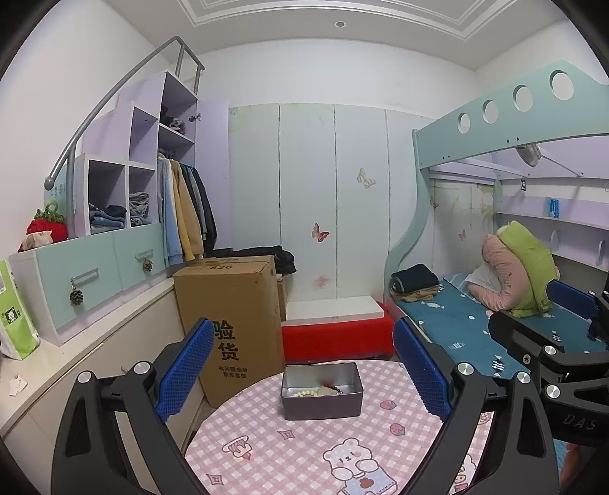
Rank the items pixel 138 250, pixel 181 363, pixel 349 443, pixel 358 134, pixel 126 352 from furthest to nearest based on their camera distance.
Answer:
pixel 358 134 > pixel 138 250 > pixel 126 352 > pixel 349 443 > pixel 181 363

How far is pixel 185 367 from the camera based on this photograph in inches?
3.20

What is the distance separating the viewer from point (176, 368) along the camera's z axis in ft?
0.24

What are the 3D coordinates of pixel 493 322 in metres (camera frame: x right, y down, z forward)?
(0.109, 0.039, 0.100)

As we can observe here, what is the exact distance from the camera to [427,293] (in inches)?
58.06

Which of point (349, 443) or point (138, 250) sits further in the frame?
point (138, 250)

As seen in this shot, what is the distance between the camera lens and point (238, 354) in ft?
3.42

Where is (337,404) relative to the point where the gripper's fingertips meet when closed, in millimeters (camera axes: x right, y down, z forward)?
(57, 230, 223)

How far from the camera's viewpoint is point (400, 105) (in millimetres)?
1512

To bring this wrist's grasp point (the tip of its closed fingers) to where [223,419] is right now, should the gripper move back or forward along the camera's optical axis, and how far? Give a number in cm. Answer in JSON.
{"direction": "forward", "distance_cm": 22.6}

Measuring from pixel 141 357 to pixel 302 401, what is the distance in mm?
698

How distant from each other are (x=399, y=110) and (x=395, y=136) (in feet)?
0.83

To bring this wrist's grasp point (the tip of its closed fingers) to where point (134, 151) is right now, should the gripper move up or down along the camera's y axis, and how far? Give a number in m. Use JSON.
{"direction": "up", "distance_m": 0.602}

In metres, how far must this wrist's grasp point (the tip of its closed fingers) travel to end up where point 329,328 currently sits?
1.37

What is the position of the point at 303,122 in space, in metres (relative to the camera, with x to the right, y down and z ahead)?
(-0.012, -0.969, 1.525)

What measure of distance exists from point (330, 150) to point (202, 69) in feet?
4.24

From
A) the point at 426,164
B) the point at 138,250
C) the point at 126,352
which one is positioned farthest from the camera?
the point at 426,164

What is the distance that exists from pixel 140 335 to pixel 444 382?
952mm

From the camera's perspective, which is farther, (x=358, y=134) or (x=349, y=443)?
(x=358, y=134)

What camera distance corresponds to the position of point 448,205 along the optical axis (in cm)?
165.7

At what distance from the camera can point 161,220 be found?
1044 mm

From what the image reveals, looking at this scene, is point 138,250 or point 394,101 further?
point 394,101

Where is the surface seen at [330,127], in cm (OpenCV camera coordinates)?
(18.6, -93.0, 153.9)

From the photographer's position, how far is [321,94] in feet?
4.88

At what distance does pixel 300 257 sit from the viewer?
1.72 meters

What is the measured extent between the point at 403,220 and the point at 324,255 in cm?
67.3

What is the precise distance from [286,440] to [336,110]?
6.108 feet
